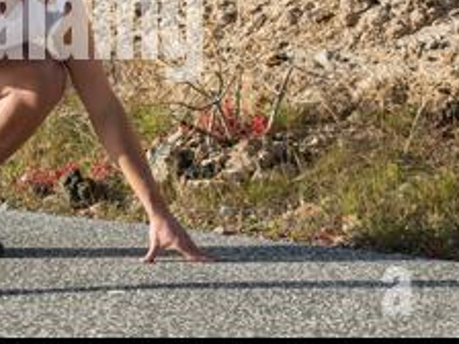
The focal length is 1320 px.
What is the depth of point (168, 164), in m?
6.59
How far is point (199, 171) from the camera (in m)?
6.49
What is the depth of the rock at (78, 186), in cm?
660.9
